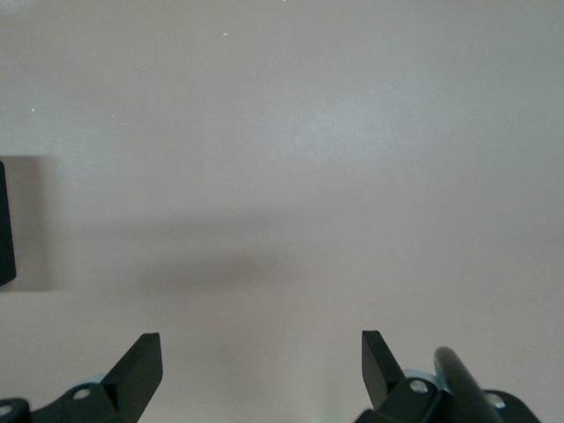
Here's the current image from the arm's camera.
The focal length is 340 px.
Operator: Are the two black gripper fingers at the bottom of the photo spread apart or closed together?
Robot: Spread apart
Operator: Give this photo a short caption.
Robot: Gripper over a bare pale surface
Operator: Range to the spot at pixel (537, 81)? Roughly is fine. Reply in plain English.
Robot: In this image, the depth of the spot at pixel (537, 81) is roughly 0.58 metres.
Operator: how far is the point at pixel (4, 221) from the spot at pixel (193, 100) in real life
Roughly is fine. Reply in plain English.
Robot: The vector from the spot at pixel (193, 100) to the point at pixel (4, 221) has a length of 0.41 metres.
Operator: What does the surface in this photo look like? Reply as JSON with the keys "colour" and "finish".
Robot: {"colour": "light grey", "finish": "smooth, slightly shiny"}
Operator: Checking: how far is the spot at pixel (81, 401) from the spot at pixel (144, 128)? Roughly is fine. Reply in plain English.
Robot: Taking depth into account, the spot at pixel (81, 401) and the spot at pixel (144, 128) are 0.57 metres apart.
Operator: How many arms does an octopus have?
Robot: An octopus has eight arms.
